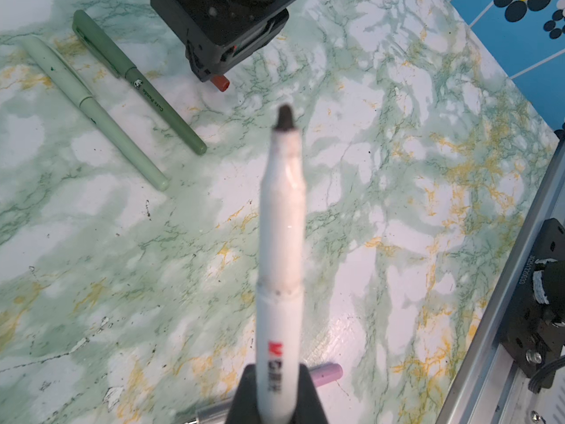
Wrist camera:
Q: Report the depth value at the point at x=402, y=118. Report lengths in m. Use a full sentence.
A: Looking through the camera, the point at x=402, y=118 is about 0.348m away.
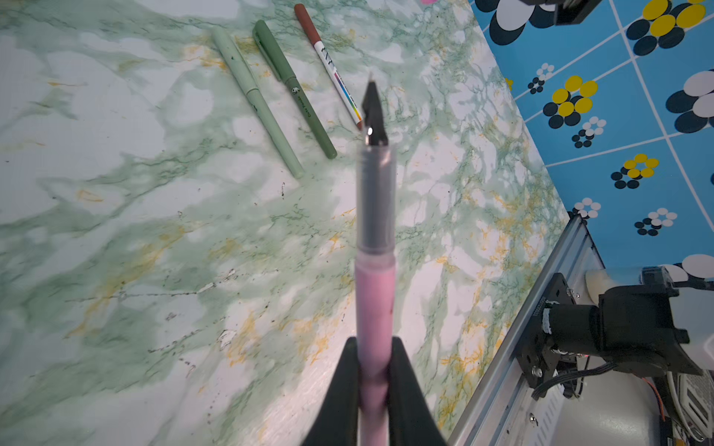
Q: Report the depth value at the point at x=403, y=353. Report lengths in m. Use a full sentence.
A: Looking through the camera, the point at x=403, y=353 is about 0.082m away.
